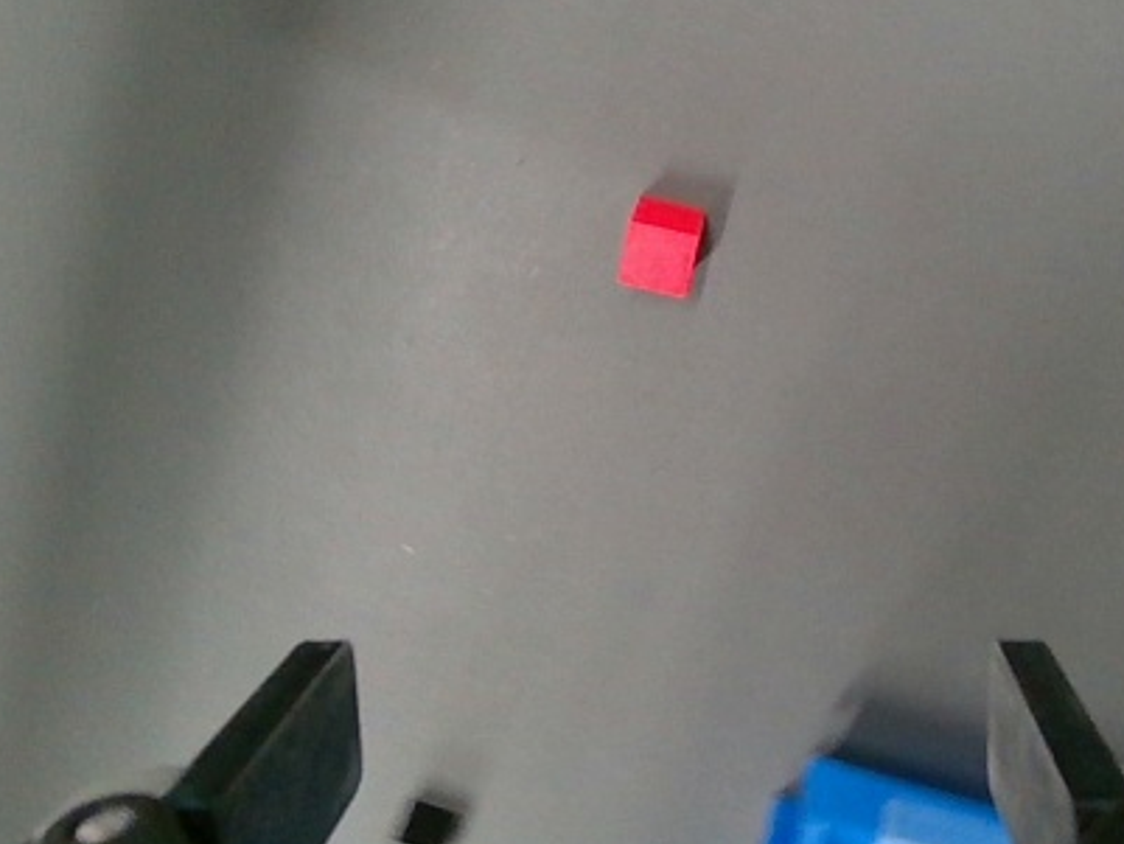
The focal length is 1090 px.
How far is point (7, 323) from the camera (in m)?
0.614
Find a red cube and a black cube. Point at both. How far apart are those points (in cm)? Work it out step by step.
Red cube: at (662, 248), depth ≈ 54.1 cm
Black cube: at (419, 834), depth ≈ 71.4 cm
Difference in the image plane ≈ 41.7 cm
Depth difference = 71.4 − 54.1 = 17.3 cm
Straight-line distance = √(difference in the image plane² + depth difference²) = √(41.7² + 17.3²) = 45.1 cm
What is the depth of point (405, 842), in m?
0.716
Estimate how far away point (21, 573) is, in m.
0.674
